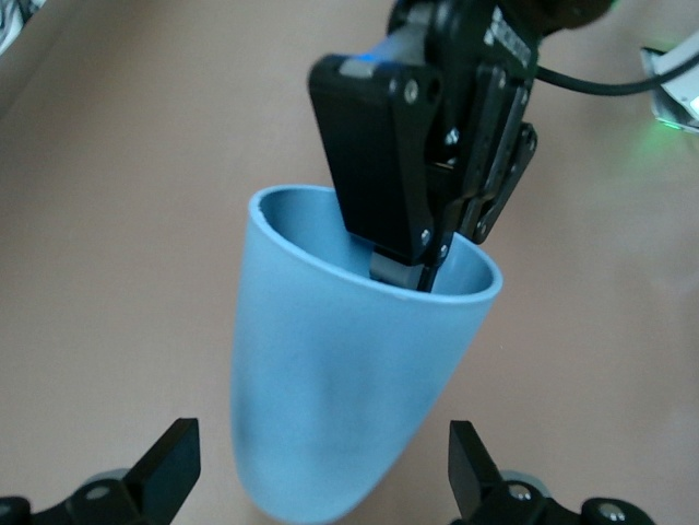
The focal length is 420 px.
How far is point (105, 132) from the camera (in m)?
0.474
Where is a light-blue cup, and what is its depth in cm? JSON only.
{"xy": [345, 358], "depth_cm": 16.1}
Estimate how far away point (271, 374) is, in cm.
17.6
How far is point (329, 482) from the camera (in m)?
0.193
